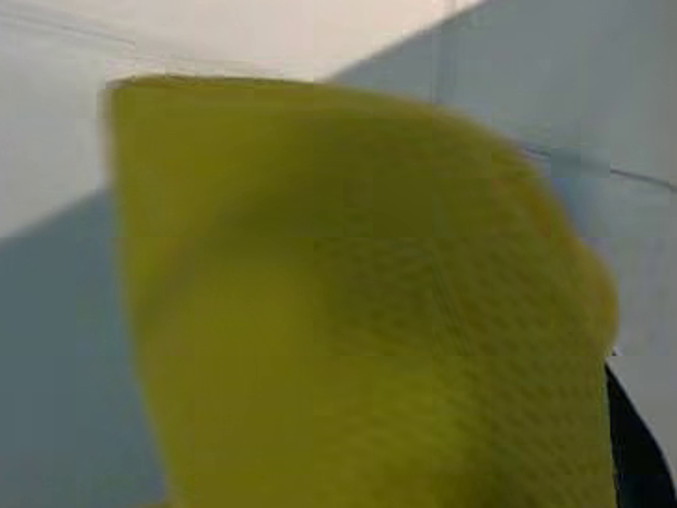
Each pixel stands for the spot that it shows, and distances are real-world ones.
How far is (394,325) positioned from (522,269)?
0.041 ft

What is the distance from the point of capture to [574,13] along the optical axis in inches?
32.92

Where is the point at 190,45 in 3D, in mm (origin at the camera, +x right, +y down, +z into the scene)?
(-148, -212, 776)

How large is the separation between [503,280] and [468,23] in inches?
31.76

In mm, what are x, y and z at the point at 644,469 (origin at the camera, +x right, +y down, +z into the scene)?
(26, 18, 63)

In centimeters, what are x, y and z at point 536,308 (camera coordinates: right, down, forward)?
(1.7, 0.5, 6.5)

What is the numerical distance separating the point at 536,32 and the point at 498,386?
833 millimetres

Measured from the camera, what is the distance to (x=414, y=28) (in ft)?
2.658

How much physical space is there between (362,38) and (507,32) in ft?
0.542

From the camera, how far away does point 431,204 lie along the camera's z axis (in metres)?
0.072

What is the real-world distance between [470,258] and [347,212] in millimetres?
16

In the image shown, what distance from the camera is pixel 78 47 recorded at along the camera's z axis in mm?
757

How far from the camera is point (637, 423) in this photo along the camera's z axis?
0.066 metres

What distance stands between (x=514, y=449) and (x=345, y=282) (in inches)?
0.88

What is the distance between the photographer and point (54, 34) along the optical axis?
2.479 ft

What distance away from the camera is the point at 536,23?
82.8 cm

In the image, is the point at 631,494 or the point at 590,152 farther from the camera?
the point at 590,152

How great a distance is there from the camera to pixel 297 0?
2.623ft

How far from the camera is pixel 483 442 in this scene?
0.062 meters

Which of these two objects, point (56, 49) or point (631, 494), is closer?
point (631, 494)
